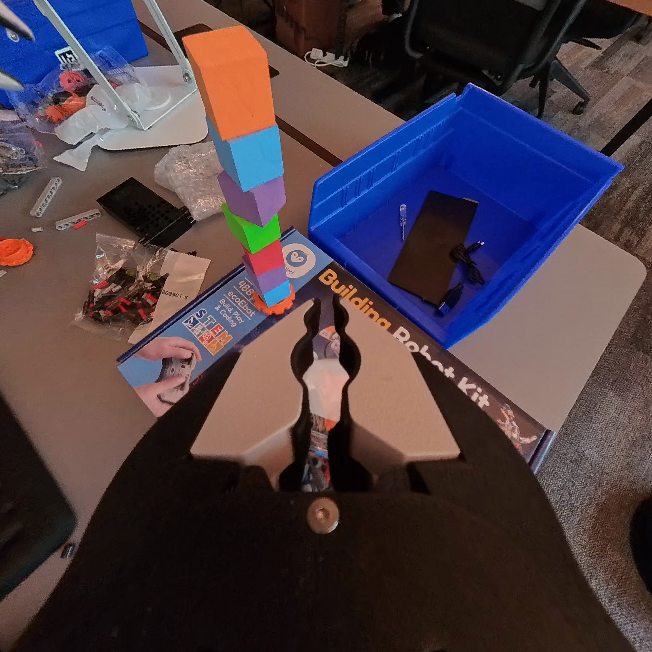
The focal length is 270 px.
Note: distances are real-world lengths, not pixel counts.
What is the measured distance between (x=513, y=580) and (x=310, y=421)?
0.164 m

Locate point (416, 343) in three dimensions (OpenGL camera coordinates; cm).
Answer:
(8.7, -1.7, -26.2)

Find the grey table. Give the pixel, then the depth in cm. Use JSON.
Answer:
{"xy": [63, 381], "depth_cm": 29.0}

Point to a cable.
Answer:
(465, 261)

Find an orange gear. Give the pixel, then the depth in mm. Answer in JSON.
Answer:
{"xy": [275, 310], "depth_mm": 258}

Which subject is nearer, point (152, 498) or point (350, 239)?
point (152, 498)

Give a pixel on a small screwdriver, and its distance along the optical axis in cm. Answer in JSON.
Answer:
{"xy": [402, 221], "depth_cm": 38.8}

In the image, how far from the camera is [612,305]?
0.353 meters

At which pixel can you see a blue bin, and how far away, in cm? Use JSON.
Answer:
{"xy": [469, 176], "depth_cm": 42.3}

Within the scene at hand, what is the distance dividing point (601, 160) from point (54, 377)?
652 mm

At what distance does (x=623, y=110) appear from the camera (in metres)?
1.782

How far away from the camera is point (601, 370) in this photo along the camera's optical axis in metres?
1.074

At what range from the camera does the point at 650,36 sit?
7.196ft

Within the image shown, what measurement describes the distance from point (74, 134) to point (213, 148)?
0.657 feet

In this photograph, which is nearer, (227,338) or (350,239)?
(227,338)

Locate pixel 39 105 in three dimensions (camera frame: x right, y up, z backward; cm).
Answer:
(-45.9, 35.4, -43.9)

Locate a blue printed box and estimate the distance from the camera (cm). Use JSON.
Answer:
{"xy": [225, 328], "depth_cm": 26.1}

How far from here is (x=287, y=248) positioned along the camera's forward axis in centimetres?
30.1

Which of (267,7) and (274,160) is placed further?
(267,7)

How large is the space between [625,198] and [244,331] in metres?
2.166

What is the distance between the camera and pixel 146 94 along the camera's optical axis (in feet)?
1.401

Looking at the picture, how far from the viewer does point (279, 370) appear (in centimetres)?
8.6

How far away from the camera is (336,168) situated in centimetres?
28.7
